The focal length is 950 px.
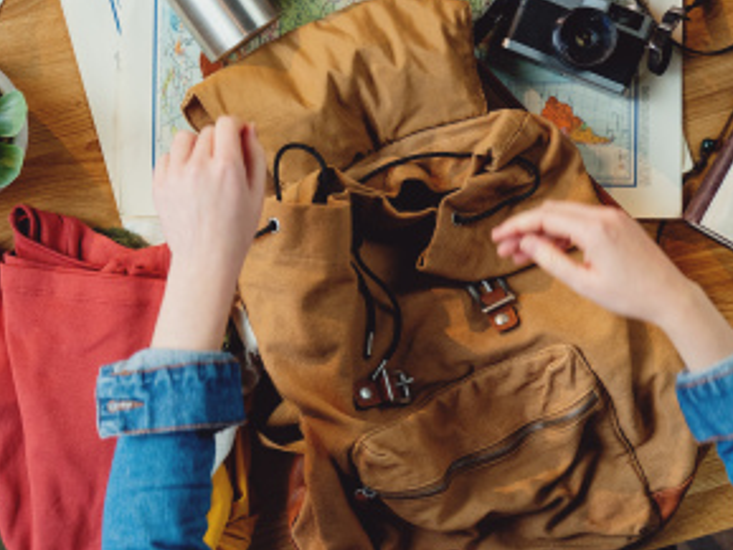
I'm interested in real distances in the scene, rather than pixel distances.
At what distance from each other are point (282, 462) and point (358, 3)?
0.55m

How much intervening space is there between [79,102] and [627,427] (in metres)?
0.73

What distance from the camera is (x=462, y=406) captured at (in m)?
1.06

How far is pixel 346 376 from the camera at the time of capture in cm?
100

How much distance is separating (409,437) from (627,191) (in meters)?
0.43

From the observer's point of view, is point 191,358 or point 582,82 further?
point 582,82

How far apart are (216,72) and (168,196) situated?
309mm

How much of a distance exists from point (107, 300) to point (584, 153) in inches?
23.7

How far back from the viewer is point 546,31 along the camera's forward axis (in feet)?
3.73

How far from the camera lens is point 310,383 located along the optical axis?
991 millimetres

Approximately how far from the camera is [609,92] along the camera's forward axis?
3.89ft

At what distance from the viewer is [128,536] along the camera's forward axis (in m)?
0.81

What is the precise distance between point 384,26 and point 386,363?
0.38 metres

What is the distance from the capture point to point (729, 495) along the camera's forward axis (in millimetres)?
1188

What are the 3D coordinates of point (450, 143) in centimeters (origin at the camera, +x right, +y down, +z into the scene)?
(9, -15, 106)

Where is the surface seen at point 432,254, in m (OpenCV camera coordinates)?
(0.07, -0.02, 1.01)

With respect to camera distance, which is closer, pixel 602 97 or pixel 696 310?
pixel 696 310

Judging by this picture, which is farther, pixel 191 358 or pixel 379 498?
pixel 379 498

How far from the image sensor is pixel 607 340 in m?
1.04

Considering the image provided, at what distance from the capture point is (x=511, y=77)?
1181 mm

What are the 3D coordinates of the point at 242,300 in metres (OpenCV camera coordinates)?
(-0.13, 0.03, 1.01)
